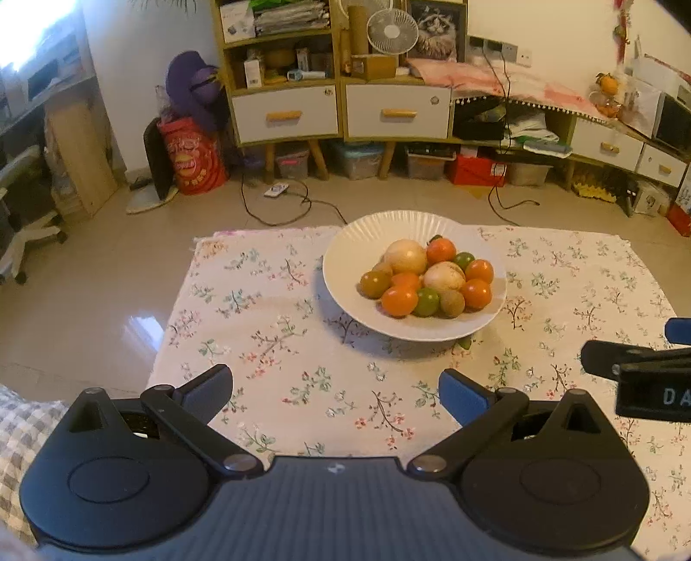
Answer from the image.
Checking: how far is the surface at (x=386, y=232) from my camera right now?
roughly 40.7 cm
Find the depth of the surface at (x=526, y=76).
roughly 86.2 cm
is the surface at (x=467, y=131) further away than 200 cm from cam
nope
